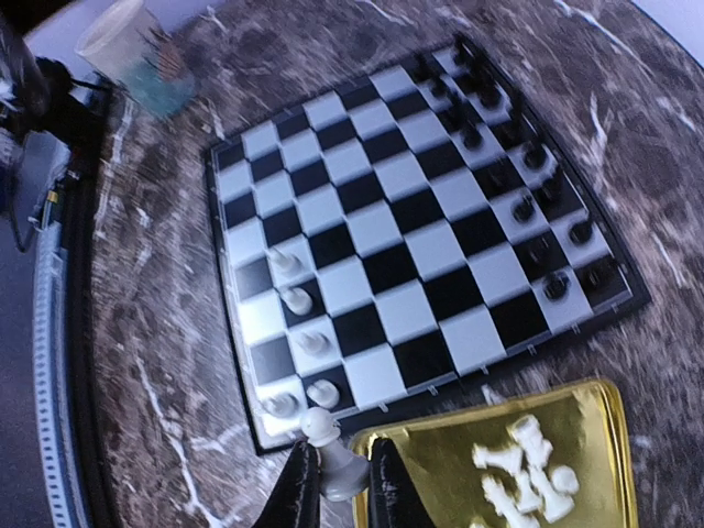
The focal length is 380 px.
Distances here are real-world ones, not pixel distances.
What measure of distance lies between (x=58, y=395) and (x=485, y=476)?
1.349 feet

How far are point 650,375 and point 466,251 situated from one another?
15.7 centimetres

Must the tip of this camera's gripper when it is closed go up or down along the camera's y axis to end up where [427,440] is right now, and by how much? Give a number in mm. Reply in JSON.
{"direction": "down", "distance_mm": 58}

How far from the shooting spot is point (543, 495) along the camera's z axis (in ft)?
0.573

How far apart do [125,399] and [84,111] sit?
40.5 cm

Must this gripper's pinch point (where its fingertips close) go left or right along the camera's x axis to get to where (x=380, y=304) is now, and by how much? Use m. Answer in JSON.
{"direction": "right", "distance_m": 0.024}

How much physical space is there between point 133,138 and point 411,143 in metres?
0.358

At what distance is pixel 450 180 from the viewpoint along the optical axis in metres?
0.254

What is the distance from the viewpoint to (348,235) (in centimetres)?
26.2

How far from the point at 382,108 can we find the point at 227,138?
0.488 ft

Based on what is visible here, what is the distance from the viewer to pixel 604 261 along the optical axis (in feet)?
0.671

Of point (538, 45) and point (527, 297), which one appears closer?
point (527, 297)

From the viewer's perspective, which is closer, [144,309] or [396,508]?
[396,508]

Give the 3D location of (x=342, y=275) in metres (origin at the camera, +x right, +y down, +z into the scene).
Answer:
(0.000, 0.007, 0.253)

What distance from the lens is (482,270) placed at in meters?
0.228

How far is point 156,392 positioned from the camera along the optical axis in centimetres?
28.3

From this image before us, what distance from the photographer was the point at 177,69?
1.206 feet

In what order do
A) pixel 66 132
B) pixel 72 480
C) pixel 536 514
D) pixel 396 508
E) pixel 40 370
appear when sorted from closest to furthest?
1. pixel 396 508
2. pixel 536 514
3. pixel 72 480
4. pixel 40 370
5. pixel 66 132

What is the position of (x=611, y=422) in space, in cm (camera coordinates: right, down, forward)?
(17.0, 10.0, 18.2)

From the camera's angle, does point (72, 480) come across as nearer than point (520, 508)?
No

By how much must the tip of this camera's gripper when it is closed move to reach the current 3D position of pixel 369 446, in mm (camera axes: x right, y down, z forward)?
(17, 64, 129)

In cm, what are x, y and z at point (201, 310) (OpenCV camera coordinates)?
(-11.6, 3.8, 29.6)

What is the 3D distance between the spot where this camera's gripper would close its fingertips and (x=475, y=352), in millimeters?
144

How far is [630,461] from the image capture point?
163mm

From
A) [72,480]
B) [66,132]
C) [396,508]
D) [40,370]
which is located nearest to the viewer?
[396,508]

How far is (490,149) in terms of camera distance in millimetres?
253

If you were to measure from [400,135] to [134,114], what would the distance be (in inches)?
14.95
